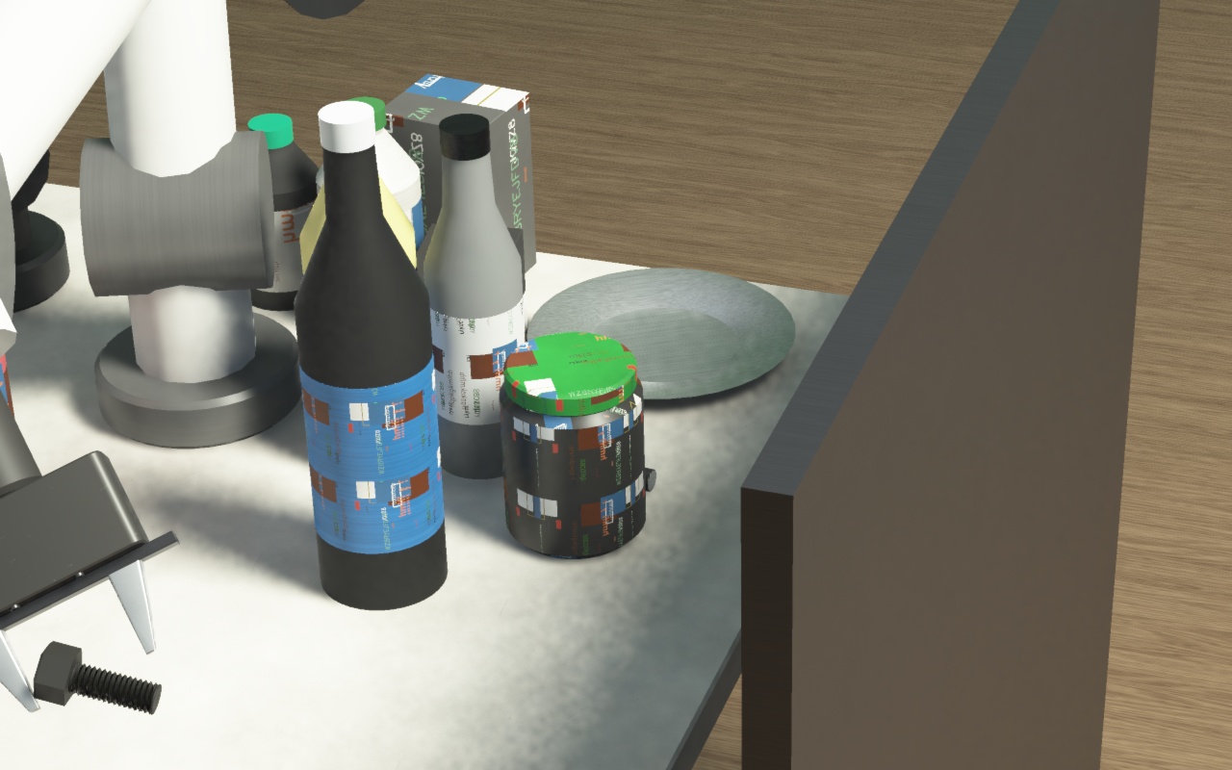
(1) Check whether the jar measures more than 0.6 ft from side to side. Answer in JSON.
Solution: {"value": false}
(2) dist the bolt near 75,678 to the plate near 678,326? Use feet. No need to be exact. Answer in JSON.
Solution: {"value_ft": 2}
